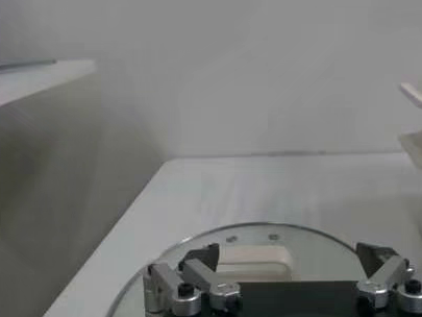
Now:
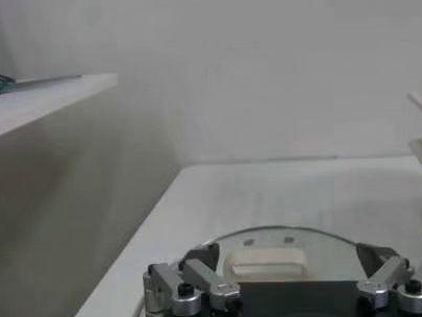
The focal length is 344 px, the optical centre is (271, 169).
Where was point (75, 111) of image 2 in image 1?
[51, 99]
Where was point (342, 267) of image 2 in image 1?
[330, 266]
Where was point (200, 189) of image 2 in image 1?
[182, 183]
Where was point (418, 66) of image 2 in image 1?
[408, 60]
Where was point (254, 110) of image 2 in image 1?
[240, 102]
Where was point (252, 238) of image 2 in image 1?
[235, 235]
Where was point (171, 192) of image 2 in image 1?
[152, 186]
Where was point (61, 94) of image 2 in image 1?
[32, 79]
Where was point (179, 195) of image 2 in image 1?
[160, 189]
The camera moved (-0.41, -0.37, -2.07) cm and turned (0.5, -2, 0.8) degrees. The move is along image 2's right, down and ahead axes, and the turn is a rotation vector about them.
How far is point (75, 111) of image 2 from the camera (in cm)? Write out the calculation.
In image 1: (51, 99)
Lens distortion: small
With the camera's turn undone = (51, 99) rotated by (-0.5, 2, -0.8) degrees = (67, 106)
Disparity in x = 67 - 75 = -8 px, too small to triangulate
Depth by eye ≈ 69.5 cm
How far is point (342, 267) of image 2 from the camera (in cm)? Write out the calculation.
In image 1: (330, 266)
Lens distortion: small
With the camera's turn undone = (330, 266) rotated by (-0.5, 2, -0.8) degrees = (344, 269)
Disparity in x = 344 - 342 = 2 px, too small to triangulate
Depth by eye ≈ 40.6 cm
